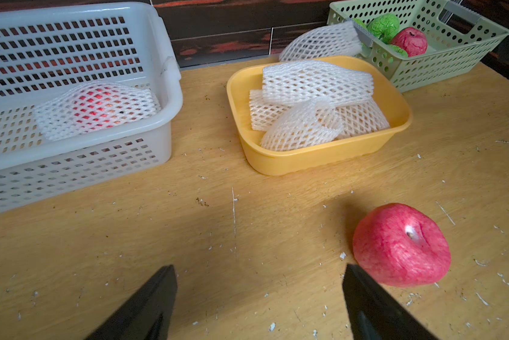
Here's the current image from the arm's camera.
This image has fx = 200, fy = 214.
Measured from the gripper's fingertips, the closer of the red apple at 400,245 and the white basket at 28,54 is the red apple.
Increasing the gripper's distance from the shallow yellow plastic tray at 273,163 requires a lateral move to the left.
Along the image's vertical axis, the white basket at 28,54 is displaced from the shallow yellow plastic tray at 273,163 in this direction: up.
